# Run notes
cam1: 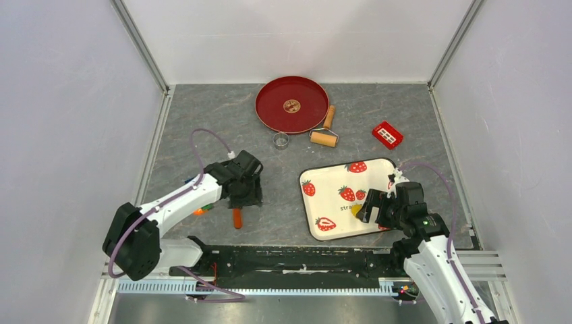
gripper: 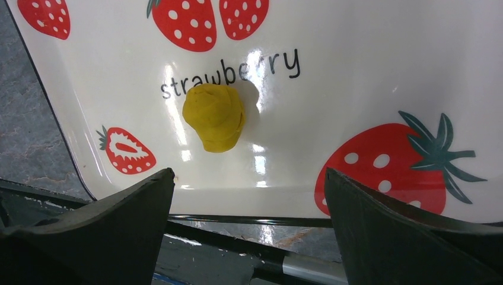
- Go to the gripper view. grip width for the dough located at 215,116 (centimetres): 4
